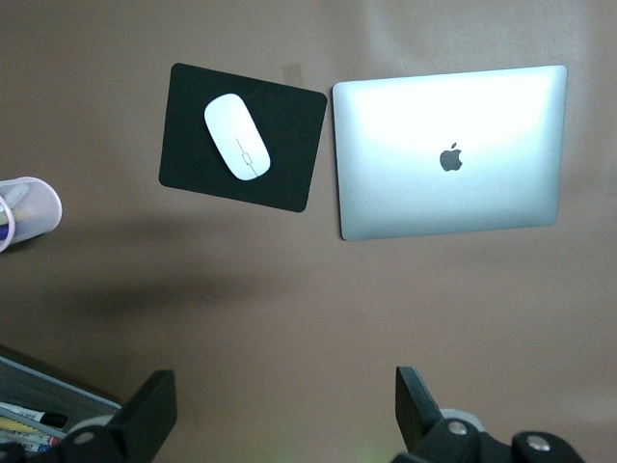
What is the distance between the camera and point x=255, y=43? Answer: 47.2 cm.
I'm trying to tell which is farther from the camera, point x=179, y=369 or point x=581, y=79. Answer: Point x=179, y=369.
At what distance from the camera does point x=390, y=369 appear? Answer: 58.3 cm.
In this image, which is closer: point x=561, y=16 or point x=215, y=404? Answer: Point x=561, y=16.
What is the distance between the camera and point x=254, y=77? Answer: 48.2 cm.
